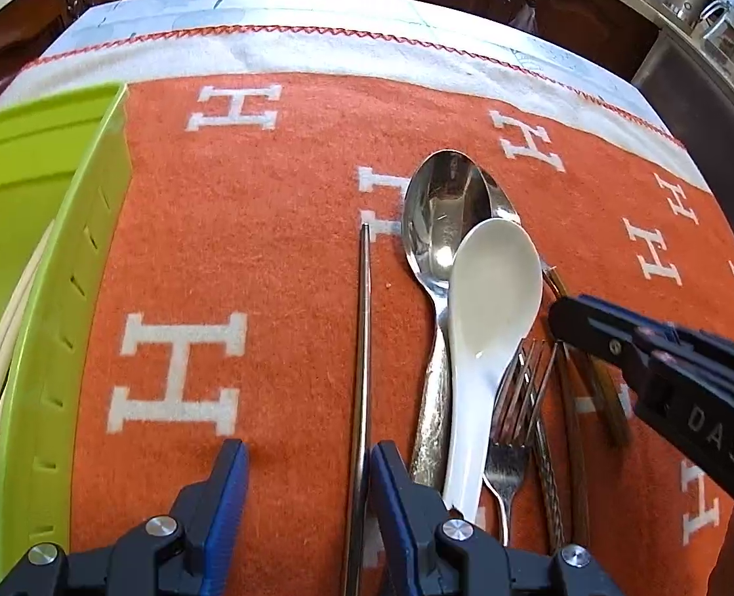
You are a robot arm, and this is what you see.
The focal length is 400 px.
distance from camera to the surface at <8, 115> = 0.119 metres
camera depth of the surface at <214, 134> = 0.182 metres
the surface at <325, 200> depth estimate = 0.173 metres
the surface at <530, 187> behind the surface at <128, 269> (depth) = 0.070 metres
